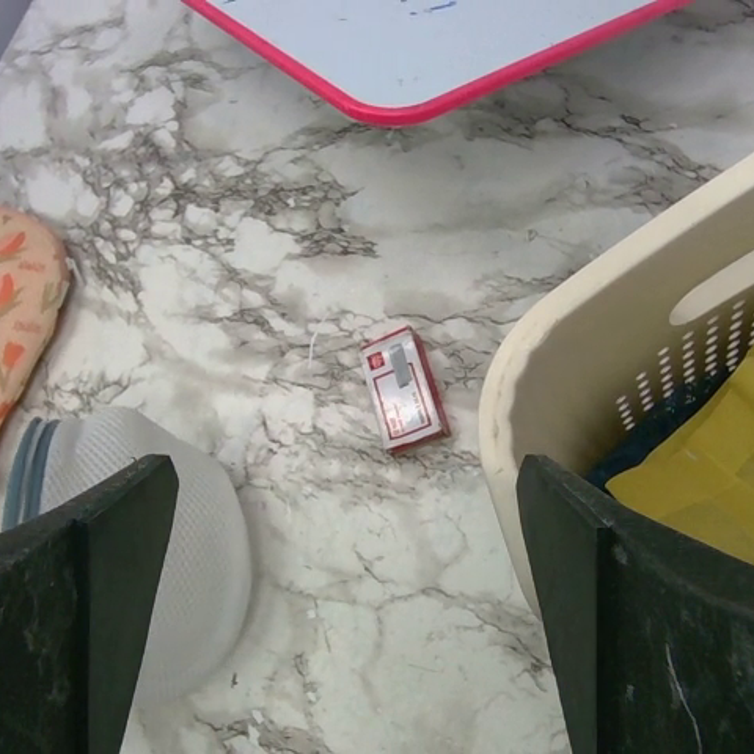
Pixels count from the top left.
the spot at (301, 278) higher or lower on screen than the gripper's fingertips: Higher
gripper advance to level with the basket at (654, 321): 0.075 m
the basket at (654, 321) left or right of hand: Right
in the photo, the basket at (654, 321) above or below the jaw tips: Above
